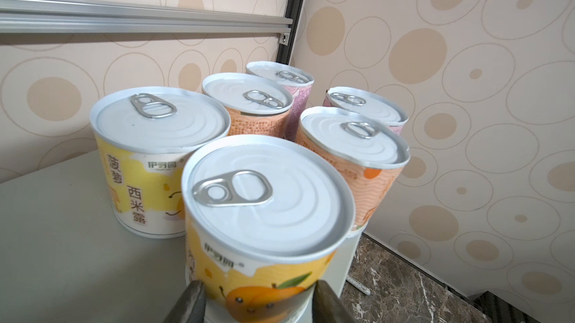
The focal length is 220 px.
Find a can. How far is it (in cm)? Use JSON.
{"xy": [151, 125], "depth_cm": 12.1}
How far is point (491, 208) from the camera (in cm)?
50.8
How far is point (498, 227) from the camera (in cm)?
51.4
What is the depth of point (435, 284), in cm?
55.9
